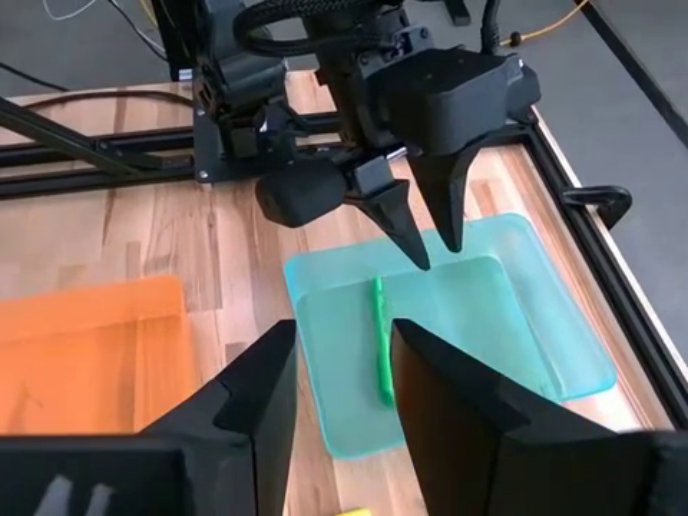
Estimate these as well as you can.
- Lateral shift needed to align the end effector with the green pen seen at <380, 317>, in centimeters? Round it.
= right: 7
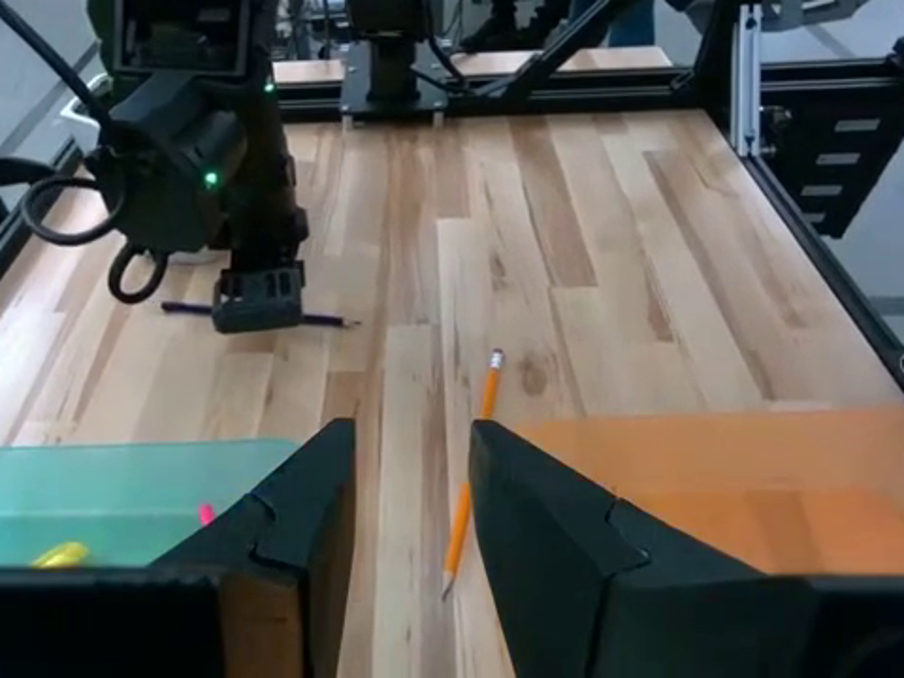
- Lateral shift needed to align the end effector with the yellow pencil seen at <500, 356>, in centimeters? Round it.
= right: 9
